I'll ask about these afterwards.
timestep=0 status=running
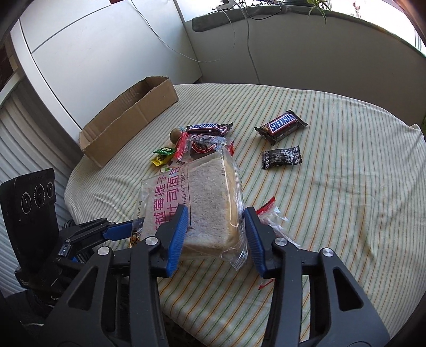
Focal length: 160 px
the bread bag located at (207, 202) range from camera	4.5 in
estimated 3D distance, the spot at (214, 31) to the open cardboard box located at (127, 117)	21.8 in
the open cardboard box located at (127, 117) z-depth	11.6 in
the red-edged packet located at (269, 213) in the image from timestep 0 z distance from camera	5.2 in
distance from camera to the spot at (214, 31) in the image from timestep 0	20.4 in
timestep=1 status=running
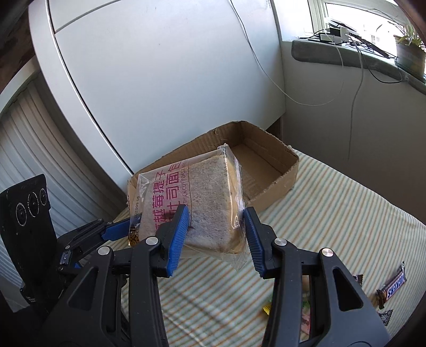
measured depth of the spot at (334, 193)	8.6 in
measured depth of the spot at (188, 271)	7.9 in
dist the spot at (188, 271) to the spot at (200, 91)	13.8 in
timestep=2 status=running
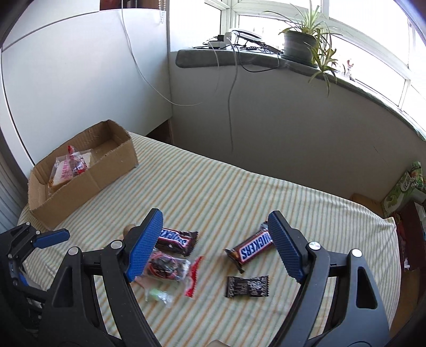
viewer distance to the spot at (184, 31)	21.8 in
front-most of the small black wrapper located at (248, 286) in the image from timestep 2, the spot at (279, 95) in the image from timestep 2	the small black wrapper located at (248, 286) in the image from timestep 2
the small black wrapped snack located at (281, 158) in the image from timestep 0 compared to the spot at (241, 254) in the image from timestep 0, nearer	the spot at (241, 254) in the image from timestep 0
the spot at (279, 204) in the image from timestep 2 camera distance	9.8 in
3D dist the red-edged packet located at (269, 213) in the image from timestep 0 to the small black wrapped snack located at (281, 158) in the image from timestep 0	3.3 in
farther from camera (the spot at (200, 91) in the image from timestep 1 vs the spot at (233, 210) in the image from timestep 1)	the spot at (200, 91) in the image from timestep 1
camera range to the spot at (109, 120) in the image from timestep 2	13.2 in
